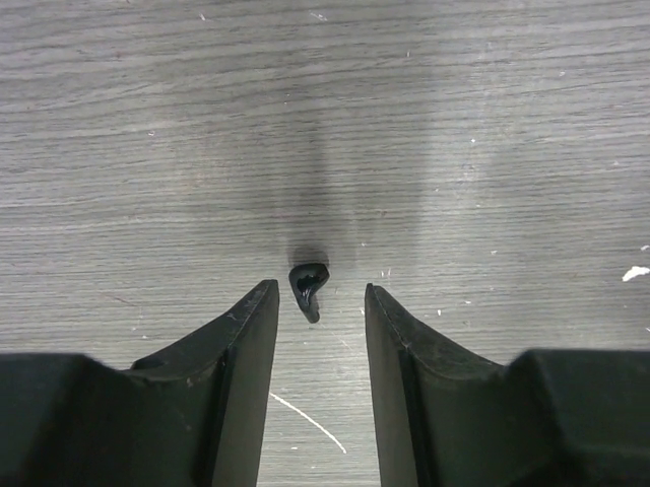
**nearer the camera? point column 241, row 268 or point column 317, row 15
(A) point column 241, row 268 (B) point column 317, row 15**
(B) point column 317, row 15

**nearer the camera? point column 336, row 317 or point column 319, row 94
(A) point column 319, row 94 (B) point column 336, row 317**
(A) point column 319, row 94

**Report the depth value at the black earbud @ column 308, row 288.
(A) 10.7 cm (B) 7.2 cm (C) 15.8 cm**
(C) 15.8 cm

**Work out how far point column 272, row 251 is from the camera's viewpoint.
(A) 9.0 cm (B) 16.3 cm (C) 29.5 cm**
(B) 16.3 cm

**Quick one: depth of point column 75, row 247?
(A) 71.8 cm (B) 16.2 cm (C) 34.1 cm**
(B) 16.2 cm

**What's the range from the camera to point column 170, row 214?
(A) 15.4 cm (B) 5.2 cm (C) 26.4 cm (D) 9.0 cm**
(A) 15.4 cm

